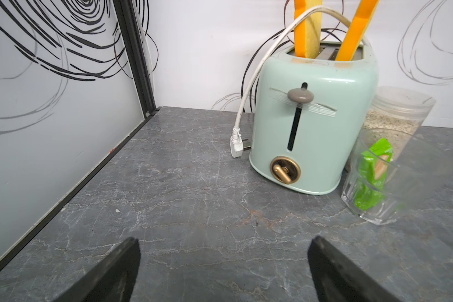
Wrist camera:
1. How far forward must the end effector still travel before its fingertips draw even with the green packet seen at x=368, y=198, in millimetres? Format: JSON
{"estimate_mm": 104}
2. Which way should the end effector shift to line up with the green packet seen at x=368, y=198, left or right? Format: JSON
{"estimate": "right"}
